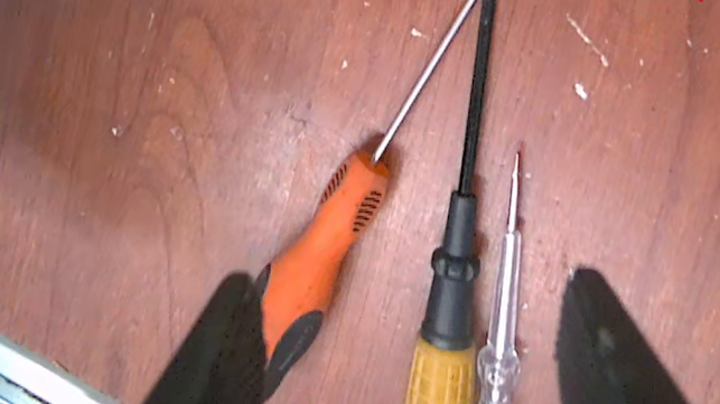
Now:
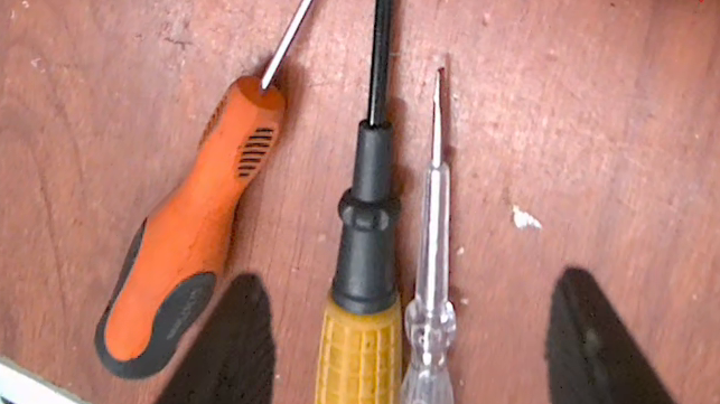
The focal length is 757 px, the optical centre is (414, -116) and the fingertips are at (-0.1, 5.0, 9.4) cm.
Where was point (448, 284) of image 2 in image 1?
[515, 334]
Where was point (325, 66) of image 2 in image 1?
[422, 147]
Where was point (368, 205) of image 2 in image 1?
[457, 259]
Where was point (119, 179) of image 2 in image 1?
[235, 235]
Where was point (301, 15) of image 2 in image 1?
[409, 103]
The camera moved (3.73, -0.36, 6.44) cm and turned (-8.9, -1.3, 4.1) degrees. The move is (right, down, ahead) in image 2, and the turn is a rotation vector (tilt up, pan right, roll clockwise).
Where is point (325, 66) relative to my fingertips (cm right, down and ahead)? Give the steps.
Same point in image 1: (422, 147)
Lens distortion: small
With the camera's turn undone = (422, 147) rotated by (8.9, 1.3, -4.1) degrees = (452, 19)
Disparity in x = 452 - 325 = 127 px
Pixels from centre = 452 - 414 = 38 px
Depth = (focal length * move right - pixels from centre * move ahead) / disparity = (757 * 3.73 - 38 * 6.44) / 127 = (2823.61 - 244.72) / 127 = 2578.89 / 127 = 20.3 cm
Right of the camera ~ -2.4 cm
Down from the camera ~ 4.6 cm
Offset = (right, down, depth) - fingertips = (-2.4, 4.6, 20.3) - (-0.1, 5.0, 9.4) = (-2.3, -0.4, 10.9) cm
Is that point where the fingertips would close? no
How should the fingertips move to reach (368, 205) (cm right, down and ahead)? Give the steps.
Same point in image 1: (457, 259)
Lens distortion: small
With the camera's turn undone = (457, 259) rotated by (8.9, 1.3, -4.1) degrees = (492, 118)
Disparity in x = 492 - 368 = 124 px
Pixels from centre = 492 - 414 = 78 px
Depth = (focal length * move right - pixels from centre * move ahead) / disparity = (757 * 3.73 - 78 * 6.44) / 124 = (2823.61 - 502.32) / 124 = 2321.29 / 124 = 18.7 cm
Right of the camera ~ -1.1 cm
Down from the camera ~ 7.4 cm
Offset = (right, down, depth) - fingertips = (-1.1, 7.4, 18.7) - (-0.1, 5.0, 9.4) = (-1.0, 2.4, 9.3) cm
Is that point where the fingertips would close? no
